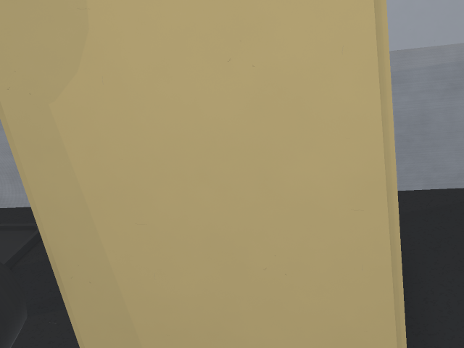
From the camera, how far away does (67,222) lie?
1.434 feet

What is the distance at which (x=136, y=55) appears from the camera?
37.1 cm

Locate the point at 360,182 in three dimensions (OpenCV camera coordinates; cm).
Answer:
(8.5, 0.6, 38.2)

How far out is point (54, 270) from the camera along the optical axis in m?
0.46

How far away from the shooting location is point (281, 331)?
446 mm

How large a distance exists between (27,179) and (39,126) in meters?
0.05

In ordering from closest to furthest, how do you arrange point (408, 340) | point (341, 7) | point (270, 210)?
point (341, 7)
point (270, 210)
point (408, 340)

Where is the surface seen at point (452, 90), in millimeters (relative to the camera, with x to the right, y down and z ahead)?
(380, -143, 994)

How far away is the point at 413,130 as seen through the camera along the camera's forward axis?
40.94 inches

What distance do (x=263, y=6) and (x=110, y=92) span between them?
4.61 inches

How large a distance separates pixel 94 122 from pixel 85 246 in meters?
0.10

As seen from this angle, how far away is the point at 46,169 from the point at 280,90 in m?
0.18

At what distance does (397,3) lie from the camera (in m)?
2.97

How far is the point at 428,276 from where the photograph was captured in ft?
1.90

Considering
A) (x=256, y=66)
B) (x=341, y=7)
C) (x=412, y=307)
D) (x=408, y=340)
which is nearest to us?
(x=341, y=7)

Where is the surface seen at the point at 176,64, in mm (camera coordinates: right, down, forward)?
(-35, -70, 369)

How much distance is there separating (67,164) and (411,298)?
0.34m

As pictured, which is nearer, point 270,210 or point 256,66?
point 256,66

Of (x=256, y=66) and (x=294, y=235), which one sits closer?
(x=256, y=66)

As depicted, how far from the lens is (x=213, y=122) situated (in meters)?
0.38

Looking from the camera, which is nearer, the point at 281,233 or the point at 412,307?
the point at 281,233

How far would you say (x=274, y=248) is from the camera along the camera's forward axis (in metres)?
0.41

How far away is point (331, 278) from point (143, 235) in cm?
14.2
